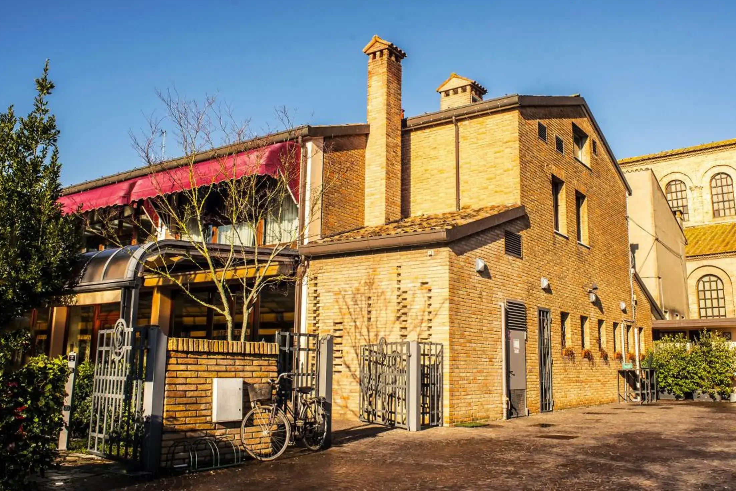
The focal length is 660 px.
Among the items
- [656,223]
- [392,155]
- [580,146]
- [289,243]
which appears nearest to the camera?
[289,243]

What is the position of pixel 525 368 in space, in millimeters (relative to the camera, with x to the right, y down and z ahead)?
(3725, 2916, 15556)

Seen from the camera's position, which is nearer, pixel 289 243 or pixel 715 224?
pixel 289 243

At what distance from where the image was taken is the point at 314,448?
978 centimetres

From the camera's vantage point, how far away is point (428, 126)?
59.2 feet

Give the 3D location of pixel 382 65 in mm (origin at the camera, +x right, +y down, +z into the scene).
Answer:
(399, -4808, 17520)

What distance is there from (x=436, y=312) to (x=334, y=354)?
2766 mm

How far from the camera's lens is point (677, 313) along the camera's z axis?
3050 cm

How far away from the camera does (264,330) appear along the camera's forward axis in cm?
1712

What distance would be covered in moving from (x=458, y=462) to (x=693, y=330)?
2308 centimetres

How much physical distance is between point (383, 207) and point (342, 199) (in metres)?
1.11

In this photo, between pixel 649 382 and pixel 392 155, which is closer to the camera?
pixel 392 155

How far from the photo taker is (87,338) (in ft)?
63.1

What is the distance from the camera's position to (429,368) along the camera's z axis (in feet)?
41.7

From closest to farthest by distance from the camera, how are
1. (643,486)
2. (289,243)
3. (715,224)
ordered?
(643,486), (289,243), (715,224)

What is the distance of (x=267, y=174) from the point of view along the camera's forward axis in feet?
48.7

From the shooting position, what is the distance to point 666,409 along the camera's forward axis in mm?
18199

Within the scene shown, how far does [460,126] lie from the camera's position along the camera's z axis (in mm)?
17450

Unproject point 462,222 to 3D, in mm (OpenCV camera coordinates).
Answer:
(1991, -486, 13745)

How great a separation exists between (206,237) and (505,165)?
7.98 m

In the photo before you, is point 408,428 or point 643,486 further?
point 408,428

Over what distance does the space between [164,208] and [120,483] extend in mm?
10491

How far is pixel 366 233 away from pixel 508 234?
3.31 m
